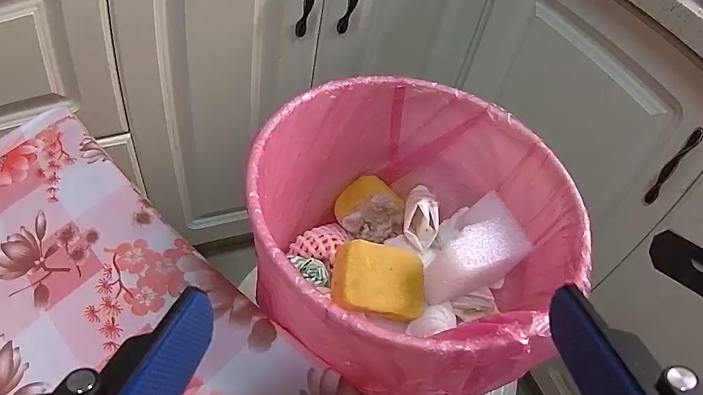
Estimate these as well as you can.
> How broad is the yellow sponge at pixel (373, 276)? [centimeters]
approximately 5cm
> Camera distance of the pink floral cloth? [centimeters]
approximately 23cm
